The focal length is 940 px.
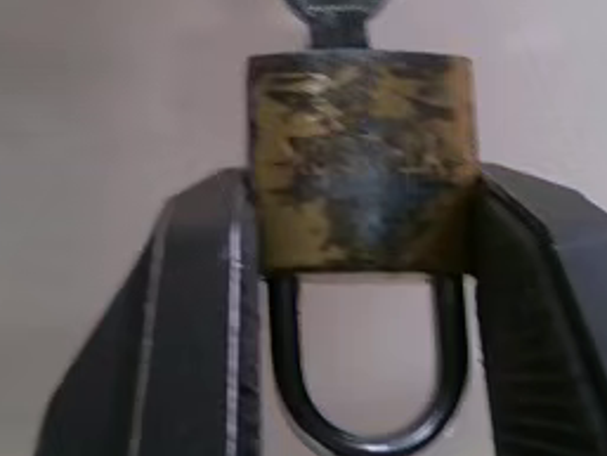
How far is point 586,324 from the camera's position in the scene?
0.070 metres

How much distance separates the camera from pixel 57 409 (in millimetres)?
67

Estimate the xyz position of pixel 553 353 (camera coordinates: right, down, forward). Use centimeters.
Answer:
(1.8, 0.9, 7.3)

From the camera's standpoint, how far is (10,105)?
106 mm

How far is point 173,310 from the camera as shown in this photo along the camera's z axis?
0.236 ft

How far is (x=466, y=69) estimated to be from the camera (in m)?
0.100

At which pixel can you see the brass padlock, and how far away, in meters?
(362, 131), 0.095 meters

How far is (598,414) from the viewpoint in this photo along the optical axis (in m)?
0.067

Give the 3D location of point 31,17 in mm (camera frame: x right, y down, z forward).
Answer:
(-33, -26, 109)

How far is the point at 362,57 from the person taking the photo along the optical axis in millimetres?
96

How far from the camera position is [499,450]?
0.286 feet
